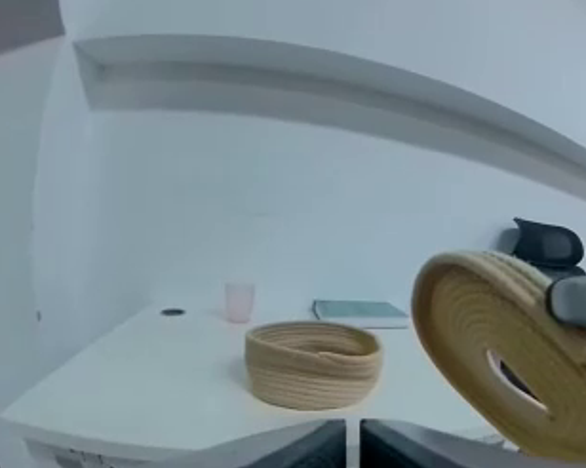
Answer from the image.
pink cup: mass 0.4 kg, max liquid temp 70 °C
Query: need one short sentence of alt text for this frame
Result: A round tan woven basket sits on a white desk near a pink cup, with another woven piece held up at the right.
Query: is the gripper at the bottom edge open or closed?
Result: closed or nearly closed
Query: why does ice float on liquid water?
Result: Ice is less dense than liquid water because its molecules spread out as it freezes.
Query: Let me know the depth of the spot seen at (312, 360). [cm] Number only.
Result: 34.8
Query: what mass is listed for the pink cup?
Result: 0.4 kg
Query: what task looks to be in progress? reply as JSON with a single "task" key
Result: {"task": "moving woven baskets at a white desk"}
